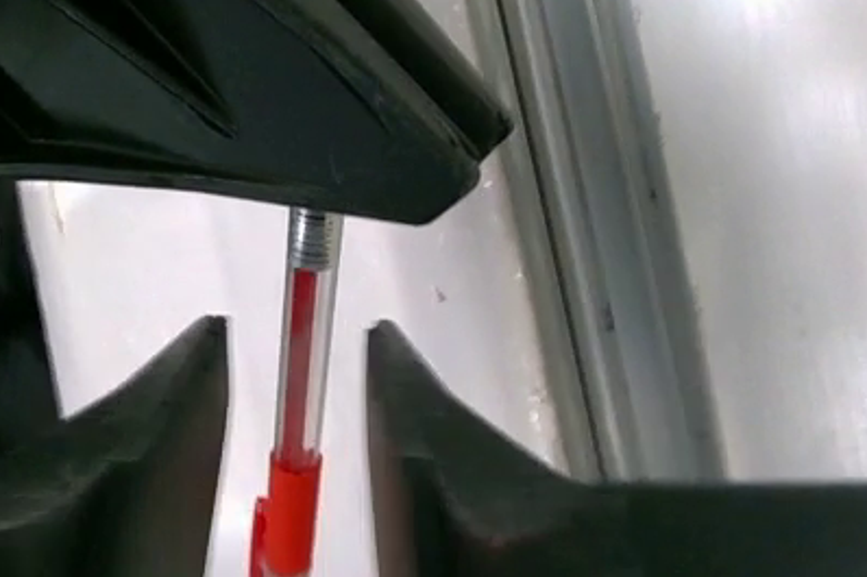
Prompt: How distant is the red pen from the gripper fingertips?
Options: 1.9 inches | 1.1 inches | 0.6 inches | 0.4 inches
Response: 1.9 inches

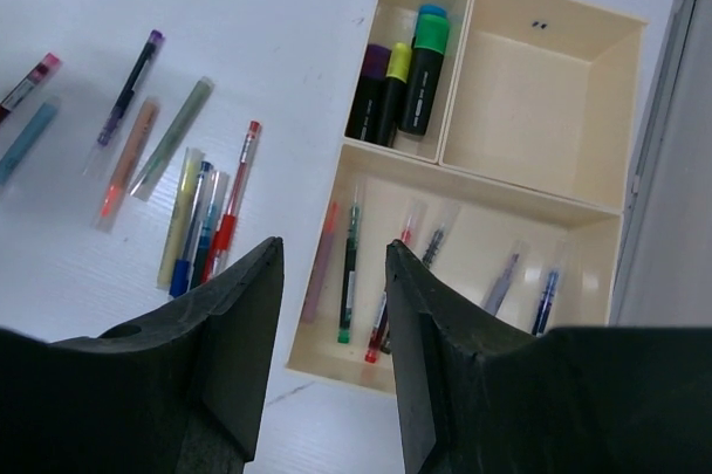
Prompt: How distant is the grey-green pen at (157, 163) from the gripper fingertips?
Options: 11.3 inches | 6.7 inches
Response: 11.3 inches

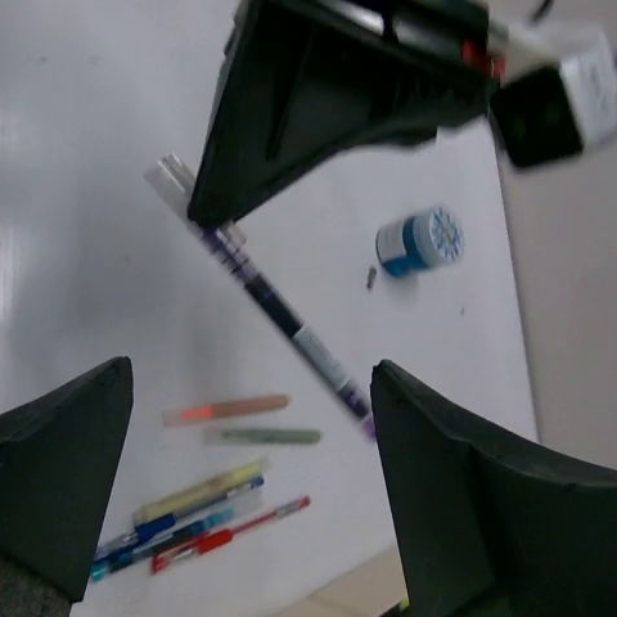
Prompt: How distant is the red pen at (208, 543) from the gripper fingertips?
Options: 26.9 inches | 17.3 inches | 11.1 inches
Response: 11.1 inches

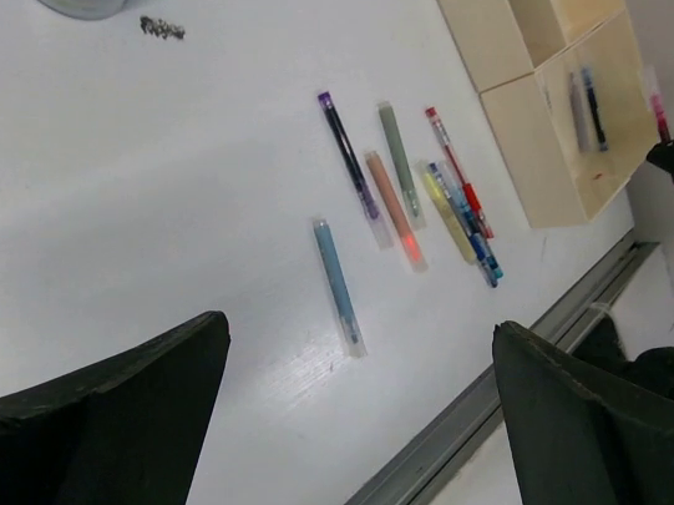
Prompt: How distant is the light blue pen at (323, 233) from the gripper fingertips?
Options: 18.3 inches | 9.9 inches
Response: 9.9 inches

